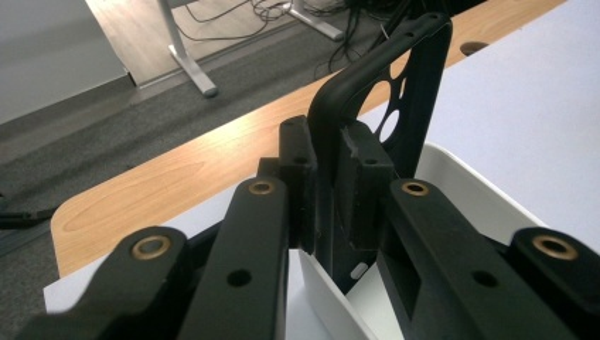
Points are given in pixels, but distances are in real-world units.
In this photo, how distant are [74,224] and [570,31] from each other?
638 mm

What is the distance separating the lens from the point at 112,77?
143.4 centimetres

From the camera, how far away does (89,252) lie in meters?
0.266

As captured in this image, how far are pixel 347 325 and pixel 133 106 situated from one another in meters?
1.555

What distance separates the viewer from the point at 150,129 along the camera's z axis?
131.8 centimetres

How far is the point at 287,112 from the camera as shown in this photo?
0.366 metres

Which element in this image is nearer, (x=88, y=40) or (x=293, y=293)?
(x=293, y=293)

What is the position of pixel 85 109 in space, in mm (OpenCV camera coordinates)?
(-994, -279, 1420)

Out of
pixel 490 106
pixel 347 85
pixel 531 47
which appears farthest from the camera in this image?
pixel 531 47

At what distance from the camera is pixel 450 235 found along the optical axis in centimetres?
6.2

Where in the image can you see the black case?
[381,105]

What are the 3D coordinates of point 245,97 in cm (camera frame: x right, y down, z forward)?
(-24.6, -33.7, 142.6)

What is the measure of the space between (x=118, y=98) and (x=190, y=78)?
0.352 meters

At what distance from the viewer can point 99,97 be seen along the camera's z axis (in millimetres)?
1438

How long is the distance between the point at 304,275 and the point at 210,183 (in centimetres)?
17.0

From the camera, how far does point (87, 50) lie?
4.254 feet

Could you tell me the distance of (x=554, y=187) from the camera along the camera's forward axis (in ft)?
0.845

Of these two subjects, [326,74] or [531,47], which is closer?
[531,47]
